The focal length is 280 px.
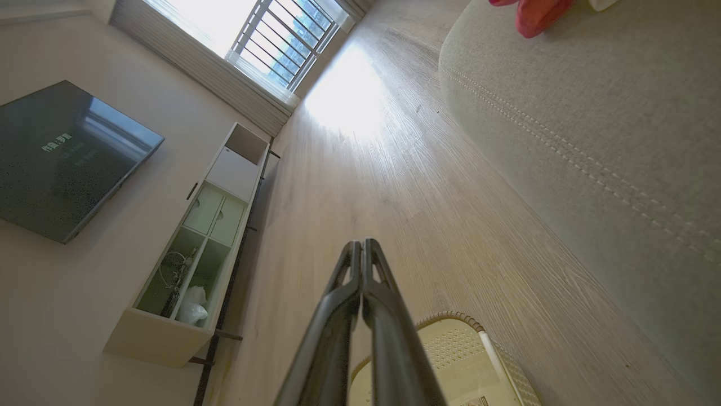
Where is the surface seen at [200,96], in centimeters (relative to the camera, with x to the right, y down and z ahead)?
(-172.3, -115.9, 299.5)

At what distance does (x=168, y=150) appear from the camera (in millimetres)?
2207

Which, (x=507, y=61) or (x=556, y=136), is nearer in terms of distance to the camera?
(x=556, y=136)

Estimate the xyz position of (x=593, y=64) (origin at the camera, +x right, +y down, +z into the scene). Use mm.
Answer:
(163, -97, 187)

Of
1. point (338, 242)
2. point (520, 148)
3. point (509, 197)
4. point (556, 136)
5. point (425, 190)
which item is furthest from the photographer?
point (338, 242)

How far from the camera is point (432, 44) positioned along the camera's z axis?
4.094ft

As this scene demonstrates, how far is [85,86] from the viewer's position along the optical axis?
2.06m

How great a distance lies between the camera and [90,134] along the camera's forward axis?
1.76m

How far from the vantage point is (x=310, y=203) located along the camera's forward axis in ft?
4.88

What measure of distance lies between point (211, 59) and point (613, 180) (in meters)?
3.63

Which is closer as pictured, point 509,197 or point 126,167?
point 509,197

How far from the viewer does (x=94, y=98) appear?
1966 mm

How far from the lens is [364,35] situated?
2.41 m

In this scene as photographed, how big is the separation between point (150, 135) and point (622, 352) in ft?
8.85

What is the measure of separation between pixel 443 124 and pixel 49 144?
2167mm

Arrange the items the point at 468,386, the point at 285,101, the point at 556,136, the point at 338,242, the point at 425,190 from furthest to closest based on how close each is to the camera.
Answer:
the point at 285,101 > the point at 338,242 > the point at 425,190 > the point at 468,386 > the point at 556,136

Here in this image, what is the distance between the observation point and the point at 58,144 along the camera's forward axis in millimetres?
1572

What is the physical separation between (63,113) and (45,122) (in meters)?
0.15

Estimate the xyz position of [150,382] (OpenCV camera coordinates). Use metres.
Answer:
(-0.952, 0.816, 1.234)

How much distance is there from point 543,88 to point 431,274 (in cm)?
49.9

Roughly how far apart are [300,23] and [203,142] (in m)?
1.75

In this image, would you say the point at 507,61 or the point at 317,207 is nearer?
the point at 507,61

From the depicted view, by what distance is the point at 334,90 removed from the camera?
7.488ft
